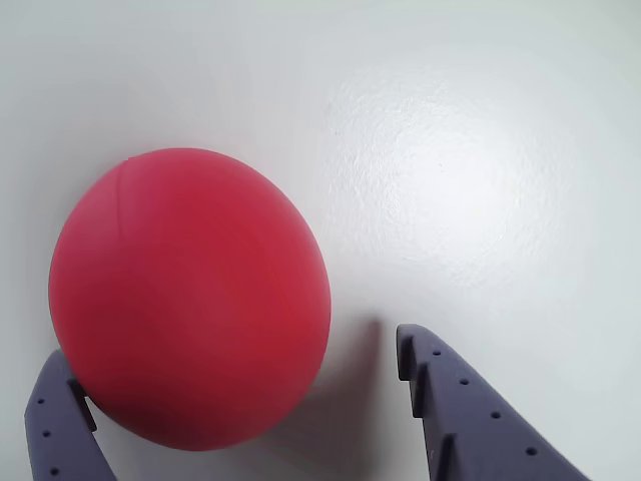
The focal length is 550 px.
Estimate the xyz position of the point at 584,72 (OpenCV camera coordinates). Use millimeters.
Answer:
(66, -49, 144)

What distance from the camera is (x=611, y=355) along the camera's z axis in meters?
0.145

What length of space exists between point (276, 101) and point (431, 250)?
57 millimetres

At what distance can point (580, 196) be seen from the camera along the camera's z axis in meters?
0.144

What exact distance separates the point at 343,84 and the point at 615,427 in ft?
0.431

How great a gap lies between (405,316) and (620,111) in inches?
3.48

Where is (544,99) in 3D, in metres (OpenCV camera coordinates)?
(0.052, -0.039, 0.143)

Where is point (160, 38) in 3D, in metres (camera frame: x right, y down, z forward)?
(-0.058, -0.058, 0.140)

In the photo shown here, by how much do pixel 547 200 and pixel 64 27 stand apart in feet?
0.514

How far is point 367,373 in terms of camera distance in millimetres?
146

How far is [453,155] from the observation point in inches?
5.62

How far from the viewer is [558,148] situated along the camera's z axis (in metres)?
0.143

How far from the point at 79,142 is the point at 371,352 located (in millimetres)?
104

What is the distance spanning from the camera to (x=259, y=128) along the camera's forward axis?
14.2cm

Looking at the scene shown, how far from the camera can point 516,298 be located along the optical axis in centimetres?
14.4

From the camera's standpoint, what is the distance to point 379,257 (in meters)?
0.143

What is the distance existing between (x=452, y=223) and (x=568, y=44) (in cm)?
6.6

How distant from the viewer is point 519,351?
0.144m
